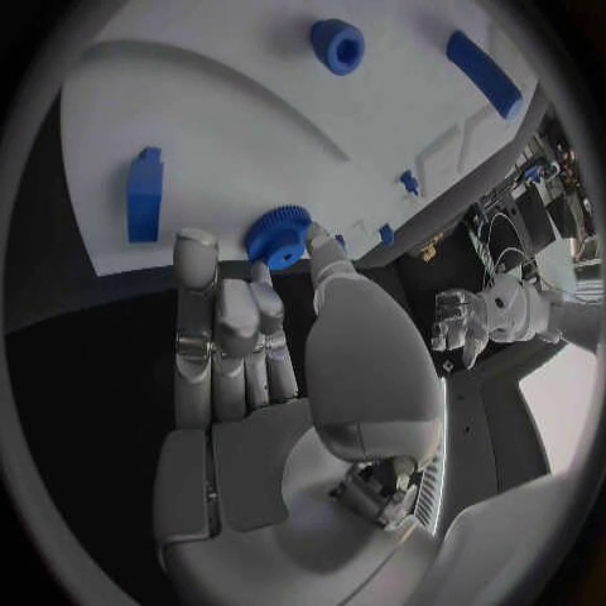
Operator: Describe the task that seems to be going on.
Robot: A robot hand is grasping a blue part at the edge of a white surface.
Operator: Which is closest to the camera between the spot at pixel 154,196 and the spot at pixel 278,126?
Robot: I'd say the spot at pixel 154,196.
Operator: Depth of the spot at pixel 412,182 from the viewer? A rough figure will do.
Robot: Its depth is about 13 centimetres.
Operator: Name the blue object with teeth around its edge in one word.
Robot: Gear
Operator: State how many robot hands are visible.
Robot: There are two robot hands visible.
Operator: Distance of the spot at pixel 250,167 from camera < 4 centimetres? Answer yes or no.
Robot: no
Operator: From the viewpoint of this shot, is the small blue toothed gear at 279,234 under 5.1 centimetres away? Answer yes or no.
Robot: no
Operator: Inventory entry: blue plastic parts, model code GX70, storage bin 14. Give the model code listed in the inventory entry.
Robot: The model code is GX70.
